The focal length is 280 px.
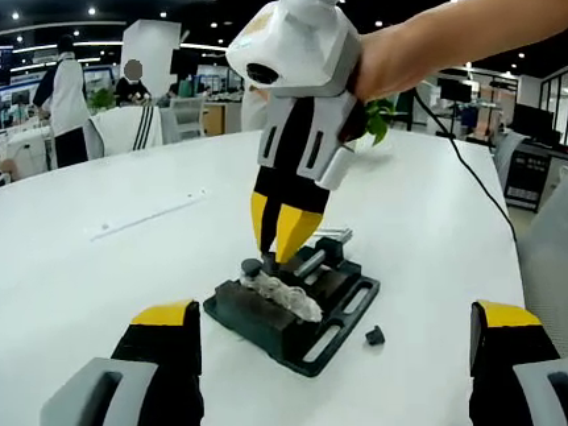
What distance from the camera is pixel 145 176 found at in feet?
2.285

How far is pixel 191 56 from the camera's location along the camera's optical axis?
3723mm

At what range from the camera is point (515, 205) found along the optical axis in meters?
2.374

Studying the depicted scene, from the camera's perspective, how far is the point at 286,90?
7.69 inches

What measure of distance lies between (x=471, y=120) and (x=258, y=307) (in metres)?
6.204

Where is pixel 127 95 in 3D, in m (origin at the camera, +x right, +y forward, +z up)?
(-2.378, 3.356, 1.605)

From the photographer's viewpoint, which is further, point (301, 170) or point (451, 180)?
point (451, 180)

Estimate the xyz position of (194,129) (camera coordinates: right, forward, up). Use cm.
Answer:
(-114.1, 323.2, 99.4)

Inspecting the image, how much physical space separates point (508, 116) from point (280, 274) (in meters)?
6.880

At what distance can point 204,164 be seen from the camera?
32.03 inches

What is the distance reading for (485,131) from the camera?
14.751ft

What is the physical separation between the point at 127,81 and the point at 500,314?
14.696 ft

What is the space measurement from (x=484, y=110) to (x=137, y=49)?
7.528 meters

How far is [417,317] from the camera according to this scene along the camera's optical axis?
256mm

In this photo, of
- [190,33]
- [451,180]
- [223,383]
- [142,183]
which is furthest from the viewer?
[190,33]

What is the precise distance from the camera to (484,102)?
445.8 centimetres

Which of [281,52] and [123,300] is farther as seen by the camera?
[123,300]

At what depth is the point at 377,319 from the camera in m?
0.260

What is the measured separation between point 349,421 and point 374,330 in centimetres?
9.4

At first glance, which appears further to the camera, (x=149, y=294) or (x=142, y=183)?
(x=142, y=183)

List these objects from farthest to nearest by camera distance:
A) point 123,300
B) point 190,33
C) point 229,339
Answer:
1. point 190,33
2. point 123,300
3. point 229,339

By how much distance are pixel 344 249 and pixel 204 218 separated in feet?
0.811

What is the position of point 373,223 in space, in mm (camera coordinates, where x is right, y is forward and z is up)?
(155, 466, -20)
